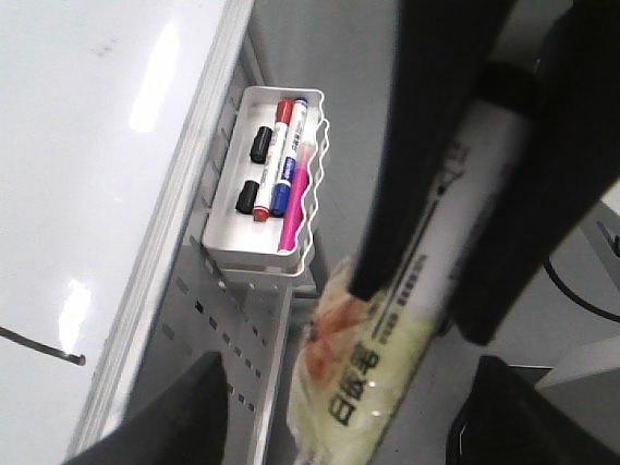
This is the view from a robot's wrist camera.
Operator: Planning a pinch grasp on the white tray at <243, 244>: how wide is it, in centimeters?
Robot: Around 9.5 centimeters, I'd say.
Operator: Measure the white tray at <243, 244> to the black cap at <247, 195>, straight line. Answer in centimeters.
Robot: Around 5.2 centimeters.
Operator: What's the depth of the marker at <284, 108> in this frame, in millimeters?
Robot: Looks like 572 millimeters.
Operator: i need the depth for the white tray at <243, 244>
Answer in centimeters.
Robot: Roughly 49.2 centimeters from the viewpoint.
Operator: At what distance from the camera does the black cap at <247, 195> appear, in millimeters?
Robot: Estimated at 515 millimeters.
